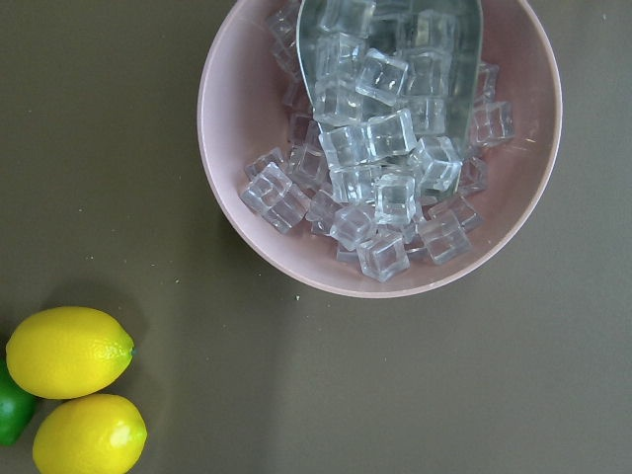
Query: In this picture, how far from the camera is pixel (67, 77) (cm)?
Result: 36.3cm
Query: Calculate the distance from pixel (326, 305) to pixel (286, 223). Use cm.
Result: 9.2cm
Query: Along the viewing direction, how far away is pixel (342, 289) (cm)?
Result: 26.4cm
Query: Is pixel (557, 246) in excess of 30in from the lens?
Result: No
